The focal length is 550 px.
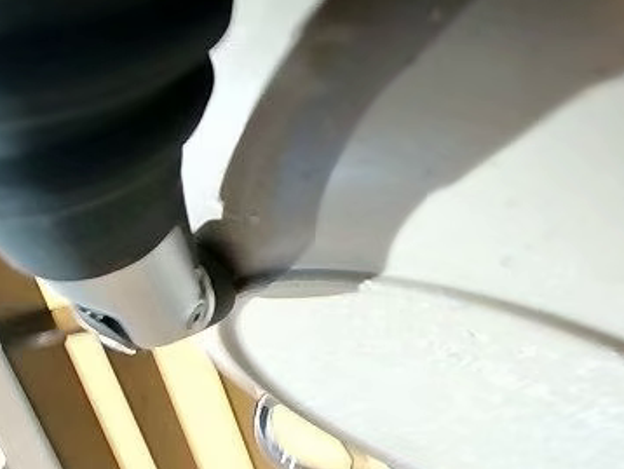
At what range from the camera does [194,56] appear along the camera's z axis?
0.070 meters

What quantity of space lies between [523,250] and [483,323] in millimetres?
20

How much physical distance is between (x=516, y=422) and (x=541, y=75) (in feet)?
0.289

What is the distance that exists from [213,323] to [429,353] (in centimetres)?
4.9

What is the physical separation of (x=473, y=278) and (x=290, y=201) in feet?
0.120

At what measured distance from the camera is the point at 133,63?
0.062 m

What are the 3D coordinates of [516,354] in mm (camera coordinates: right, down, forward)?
(41, 24, 111)

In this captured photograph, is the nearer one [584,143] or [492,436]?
[584,143]

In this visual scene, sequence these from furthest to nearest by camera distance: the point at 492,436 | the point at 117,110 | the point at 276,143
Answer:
the point at 492,436 → the point at 276,143 → the point at 117,110

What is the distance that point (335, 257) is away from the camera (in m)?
0.110

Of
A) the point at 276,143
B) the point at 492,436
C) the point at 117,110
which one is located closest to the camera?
the point at 117,110

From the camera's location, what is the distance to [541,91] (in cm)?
7.7

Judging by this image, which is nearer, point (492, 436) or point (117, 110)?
point (117, 110)

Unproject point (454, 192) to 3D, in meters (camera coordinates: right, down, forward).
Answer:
(0.023, -0.007, 0.090)

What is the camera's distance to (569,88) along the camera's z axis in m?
0.076

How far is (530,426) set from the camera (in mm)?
130

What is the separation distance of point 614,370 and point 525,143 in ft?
0.171

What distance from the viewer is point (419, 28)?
0.079 m

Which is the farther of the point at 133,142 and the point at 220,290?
the point at 220,290

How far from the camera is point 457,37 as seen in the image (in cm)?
7.8

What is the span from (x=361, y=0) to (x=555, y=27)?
26 millimetres

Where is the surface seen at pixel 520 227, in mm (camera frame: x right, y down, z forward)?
(33, -1, 90)

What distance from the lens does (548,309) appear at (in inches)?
3.92
